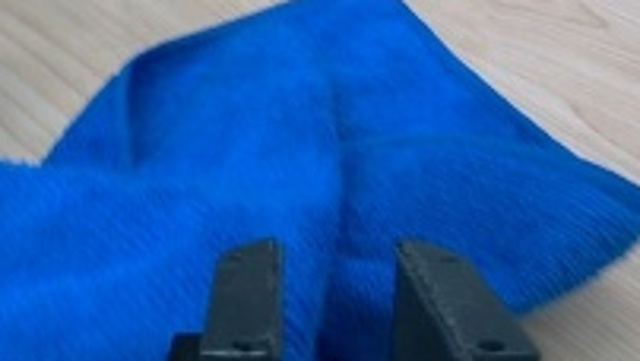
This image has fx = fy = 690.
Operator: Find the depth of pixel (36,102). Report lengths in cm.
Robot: Roughly 24.6 centimeters
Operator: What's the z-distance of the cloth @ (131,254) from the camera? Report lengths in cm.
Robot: Roughly 13.4 centimeters
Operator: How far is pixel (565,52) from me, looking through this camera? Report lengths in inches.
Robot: Roughly 10.4 inches
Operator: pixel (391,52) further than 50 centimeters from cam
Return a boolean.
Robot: False
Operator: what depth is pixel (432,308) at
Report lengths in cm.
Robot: Roughly 8.4 centimeters
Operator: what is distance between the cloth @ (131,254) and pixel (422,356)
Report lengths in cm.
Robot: Roughly 7.0 centimeters
